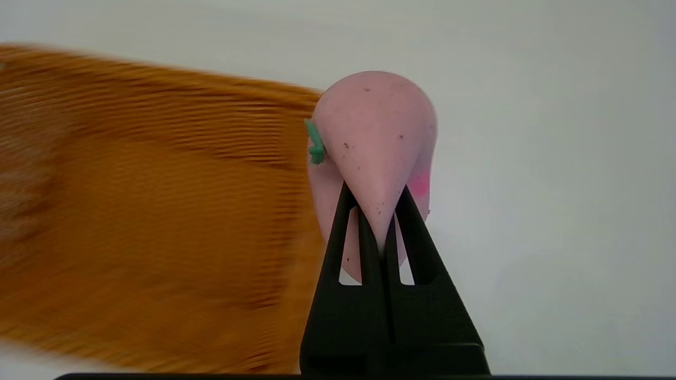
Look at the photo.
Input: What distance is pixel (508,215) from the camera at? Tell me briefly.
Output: Looking through the camera, pixel (508,215) is about 0.282 m away.
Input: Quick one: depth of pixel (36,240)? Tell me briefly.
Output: From the lens, pixel (36,240) is about 0.292 m away.
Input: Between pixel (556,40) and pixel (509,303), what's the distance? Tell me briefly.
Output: The distance separating pixel (556,40) and pixel (509,303) is roughly 0.245 m.
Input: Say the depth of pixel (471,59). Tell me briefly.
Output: In this image, the depth of pixel (471,59) is roughly 0.317 m.
